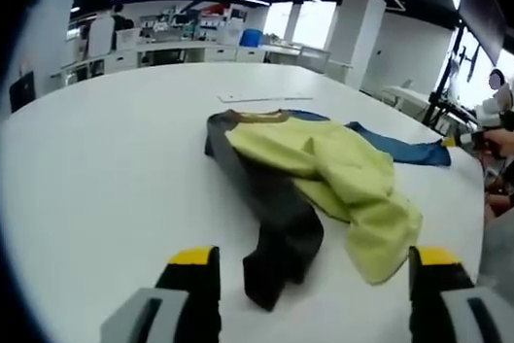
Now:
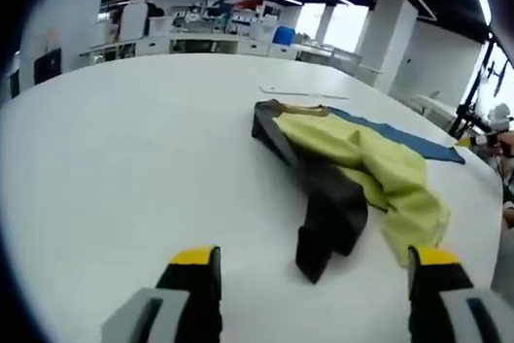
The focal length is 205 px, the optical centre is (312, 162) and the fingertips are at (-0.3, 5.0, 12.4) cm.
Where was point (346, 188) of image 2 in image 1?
[296, 209]
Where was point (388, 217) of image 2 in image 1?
[349, 231]
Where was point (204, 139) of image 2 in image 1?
[160, 161]
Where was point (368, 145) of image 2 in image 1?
[324, 153]
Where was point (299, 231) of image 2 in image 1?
[244, 262]
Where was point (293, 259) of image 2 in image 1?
[243, 289]
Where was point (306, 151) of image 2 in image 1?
[259, 165]
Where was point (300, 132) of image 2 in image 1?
[253, 145]
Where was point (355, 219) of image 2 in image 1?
[303, 243]
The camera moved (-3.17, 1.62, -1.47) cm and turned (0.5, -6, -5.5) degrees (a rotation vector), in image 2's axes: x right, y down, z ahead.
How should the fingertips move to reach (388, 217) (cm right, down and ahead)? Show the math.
Same point in image 1: (349, 231)
Lens distortion: too large to triangulate
Depth by eye ≈ 21.0 cm
Right of the camera ≈ 8.4 cm
Down from the camera ≈ 6.1 cm
From the fingertips = (right, down, depth) − fingertips = (8.4, 6.1, 21.0) − (-0.3, 5.0, 12.4) = (8.7, 1.1, 8.6) cm
Would the fingertips close on that exact spot? no
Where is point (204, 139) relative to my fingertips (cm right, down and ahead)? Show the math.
Same point in image 1: (160, 161)
Lens distortion: too large to triangulate
Depth by eye ≈ 25.6 cm
Right of the camera ≈ -14.9 cm
Down from the camera ≈ -3.2 cm
From the fingertips = (right, down, depth) − fingertips = (-14.9, -3.2, 25.6) − (-0.3, 5.0, 12.4) = (-14.6, -8.2, 13.2) cm
Would the fingertips close on that exact spot? no
